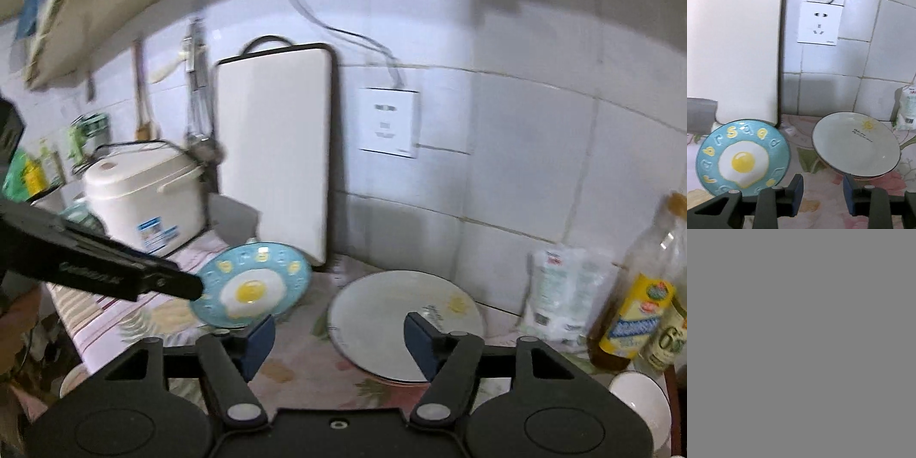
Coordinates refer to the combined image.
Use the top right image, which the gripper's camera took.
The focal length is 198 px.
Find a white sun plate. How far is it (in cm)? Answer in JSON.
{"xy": [856, 144], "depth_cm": 44.9}
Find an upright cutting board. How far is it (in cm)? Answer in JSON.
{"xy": [724, 48], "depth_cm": 34.6}
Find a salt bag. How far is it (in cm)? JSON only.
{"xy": [913, 109], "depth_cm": 49.5}
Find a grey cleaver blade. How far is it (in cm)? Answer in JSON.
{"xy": [691, 113], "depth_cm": 40.7}
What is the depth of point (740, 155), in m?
0.399
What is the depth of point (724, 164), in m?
0.378
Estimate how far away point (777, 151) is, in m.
0.409
